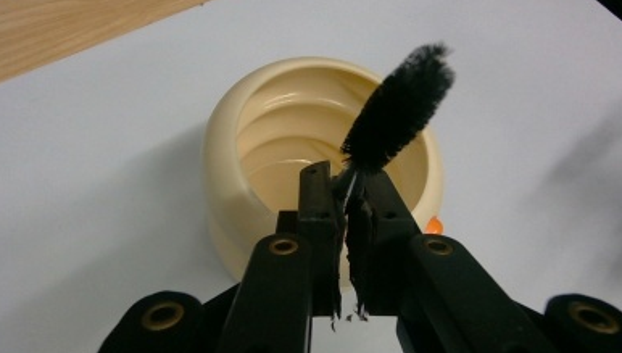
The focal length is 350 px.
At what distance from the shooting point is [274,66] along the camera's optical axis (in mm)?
149

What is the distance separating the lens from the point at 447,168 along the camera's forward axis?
0.27 metres

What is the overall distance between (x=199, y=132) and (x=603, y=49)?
0.42 meters

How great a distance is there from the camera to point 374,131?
0.266 ft

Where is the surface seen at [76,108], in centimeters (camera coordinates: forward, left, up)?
(22.5, 15.2, 4.4)

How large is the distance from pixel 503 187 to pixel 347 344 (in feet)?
0.56

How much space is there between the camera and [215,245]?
197mm

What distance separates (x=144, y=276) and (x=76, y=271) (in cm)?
3.5

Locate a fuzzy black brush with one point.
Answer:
(400, 107)

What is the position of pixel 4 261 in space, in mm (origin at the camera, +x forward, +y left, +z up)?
(181, 162, -45)

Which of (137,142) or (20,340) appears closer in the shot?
(20,340)

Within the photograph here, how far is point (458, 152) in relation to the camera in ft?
0.90

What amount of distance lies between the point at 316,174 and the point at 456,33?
0.29 meters

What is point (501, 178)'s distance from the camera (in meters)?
0.27

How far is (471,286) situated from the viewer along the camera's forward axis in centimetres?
6.2

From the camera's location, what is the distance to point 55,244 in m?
0.19

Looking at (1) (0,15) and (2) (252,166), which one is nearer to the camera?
(2) (252,166)

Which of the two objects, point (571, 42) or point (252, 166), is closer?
point (252, 166)
